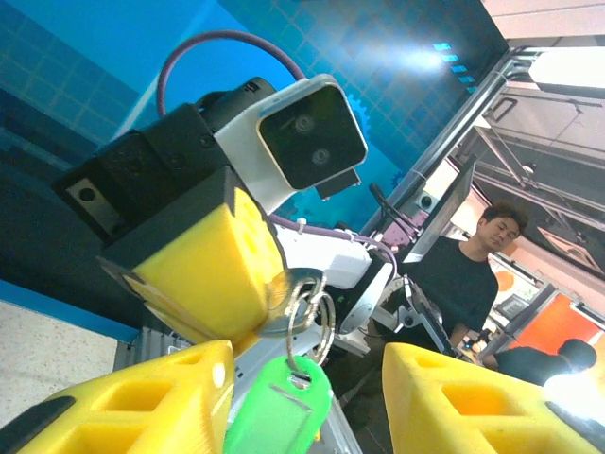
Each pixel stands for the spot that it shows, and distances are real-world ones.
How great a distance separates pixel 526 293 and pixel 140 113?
4016 millimetres

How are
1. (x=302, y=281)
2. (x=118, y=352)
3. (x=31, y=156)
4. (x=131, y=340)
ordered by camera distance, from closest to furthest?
(x=302, y=281), (x=31, y=156), (x=118, y=352), (x=131, y=340)

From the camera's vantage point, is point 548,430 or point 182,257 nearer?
point 548,430

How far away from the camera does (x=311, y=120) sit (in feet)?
0.55

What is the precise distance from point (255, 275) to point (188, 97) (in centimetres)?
58.3

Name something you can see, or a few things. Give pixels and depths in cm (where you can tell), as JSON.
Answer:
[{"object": "silver key", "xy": [274, 301], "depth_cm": 11.0}, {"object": "green plastic tag", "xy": [279, 410]}, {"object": "wire keyring", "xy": [324, 323]}]

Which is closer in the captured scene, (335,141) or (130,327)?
(335,141)

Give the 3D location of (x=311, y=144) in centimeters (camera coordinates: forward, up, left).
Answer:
(17.2, 3.8, -0.4)

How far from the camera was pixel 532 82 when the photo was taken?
0.77m

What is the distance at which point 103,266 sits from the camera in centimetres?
13.6

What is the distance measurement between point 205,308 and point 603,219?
5.00m

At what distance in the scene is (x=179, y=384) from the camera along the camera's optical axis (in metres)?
0.07

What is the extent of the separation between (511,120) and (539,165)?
63.8 cm

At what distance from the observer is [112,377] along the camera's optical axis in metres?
0.07

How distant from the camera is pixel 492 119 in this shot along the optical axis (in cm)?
472.6

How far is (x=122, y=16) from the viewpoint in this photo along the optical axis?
54.3cm

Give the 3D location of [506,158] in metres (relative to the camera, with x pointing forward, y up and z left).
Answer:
(4.683, 0.871, -2.613)

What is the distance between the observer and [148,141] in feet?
0.48
